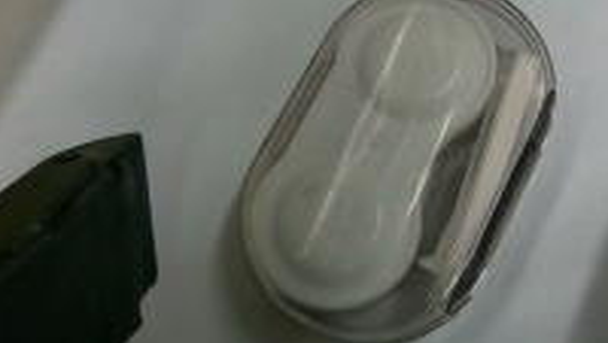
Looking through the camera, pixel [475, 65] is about 10 cm away.
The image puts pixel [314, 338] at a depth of 12 cm.
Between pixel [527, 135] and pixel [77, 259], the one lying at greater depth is pixel [527, 135].
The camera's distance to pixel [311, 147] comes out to 10 cm.
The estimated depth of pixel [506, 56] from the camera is 10 cm.
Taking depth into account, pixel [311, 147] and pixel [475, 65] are 3 cm apart.
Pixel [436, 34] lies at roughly 10 cm from the camera.
